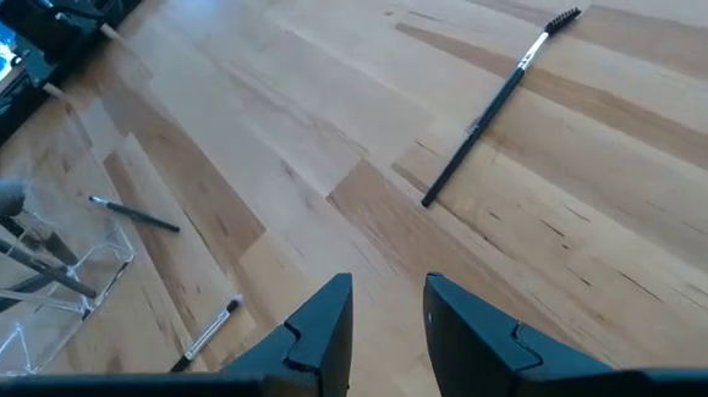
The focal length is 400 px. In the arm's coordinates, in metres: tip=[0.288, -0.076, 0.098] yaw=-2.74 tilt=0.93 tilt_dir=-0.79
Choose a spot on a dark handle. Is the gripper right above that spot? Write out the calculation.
Dark handle: at (512, 81)
Spot straight below the gripper: (477, 349)
Offset right in the picture: about 0.045 m
Offset up in the picture: about 0.157 m
Picture right, in the arm's axes = (cos(yaw), sin(yaw)) = (cos(-2.74), sin(-2.74)) = (-0.920, -0.391)
Picture up, in the arm's axes = (-sin(yaw), cos(yaw)) = (0.391, -0.920)
Move = offset right * picture right + offset up * picture up = 0.045 * (-0.920, -0.391) + 0.157 * (0.391, -0.920) = (0.020, -0.162) m
New position = tip + move = (0.288, -0.076) + (0.020, -0.162) = (0.308, -0.238) m
Length of the move = sqrt(0.020^2 + (-0.162)^2) = 0.163 m
Lined up (within 0.02 m)? 0.163 >= 0.02, so no
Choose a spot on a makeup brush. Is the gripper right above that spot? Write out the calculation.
Makeup brush: at (564, 18)
Spot straight below the gripper: (477, 349)
Offset right in the picture: about 0.082 m
Offset up in the picture: about 0.194 m
Picture right, in the arm's axes = (cos(yaw), sin(yaw)) = (cos(-2.74), sin(-2.74)) = (-0.920, -0.391)
Picture up, in the arm's axes = (-sin(yaw), cos(yaw)) = (0.391, -0.920)
Move = offset right * picture right + offset up * picture up = 0.082 * (-0.920, -0.391) + 0.194 * (0.391, -0.920) = (0.000, -0.211) m
New position = tip + move = (0.288, -0.076) + (0.000, -0.211) = (0.288, -0.287) m
Length of the move = sqrt(0.000^2 + (-0.211)^2) = 0.211 m
Lined up (within 0.02 m)? 0.211 >= 0.02, so no
